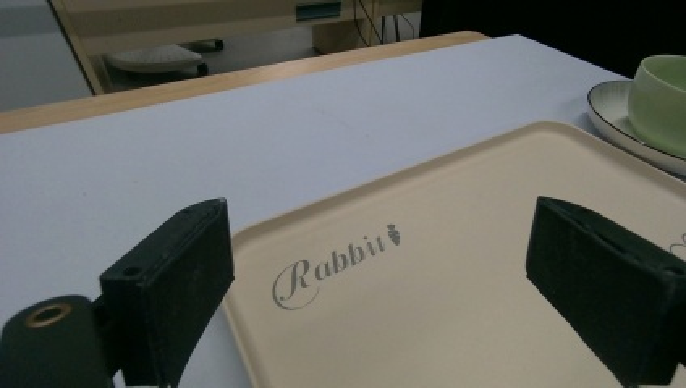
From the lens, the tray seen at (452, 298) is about 22.2 cm away.
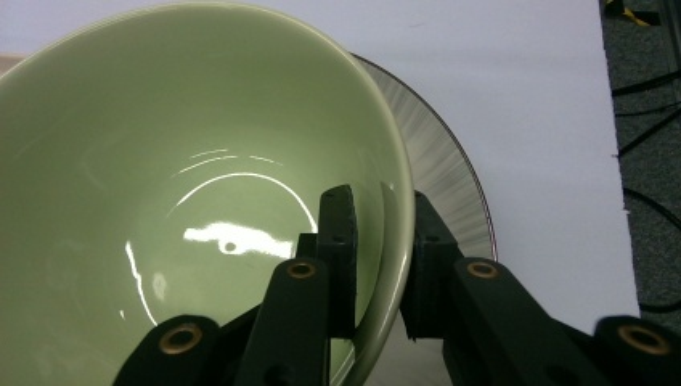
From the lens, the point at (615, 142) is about 14.3 cm away.
